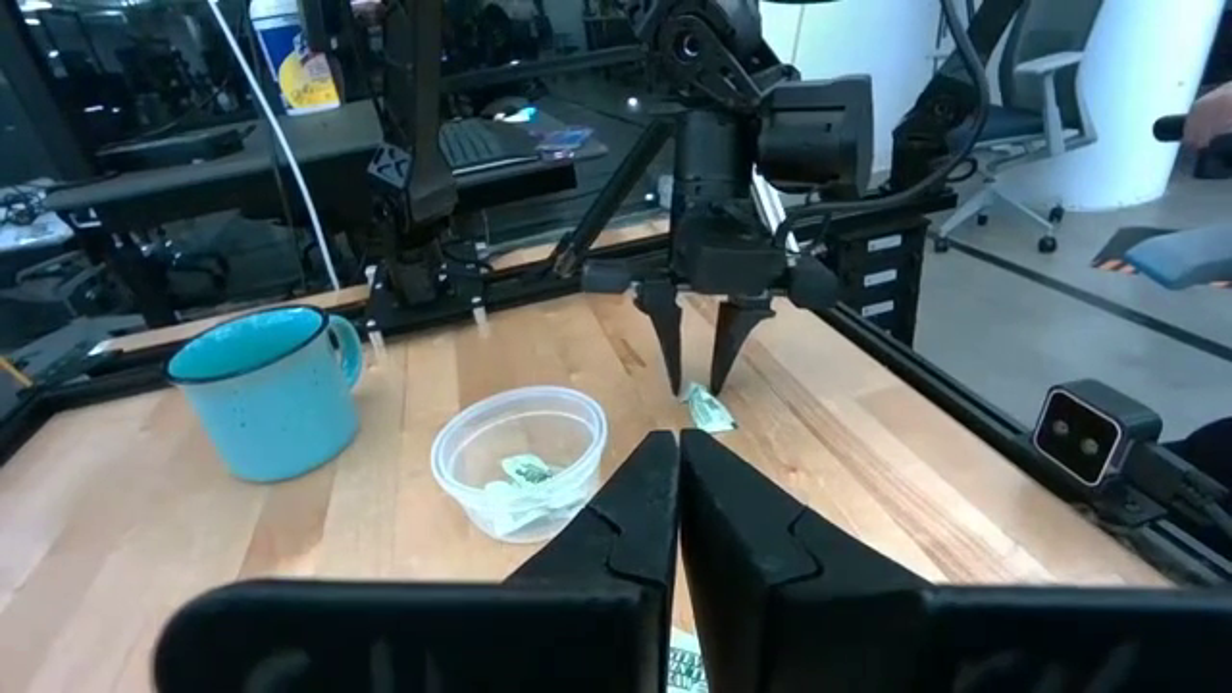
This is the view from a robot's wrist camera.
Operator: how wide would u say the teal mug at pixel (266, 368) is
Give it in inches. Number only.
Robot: 5.5
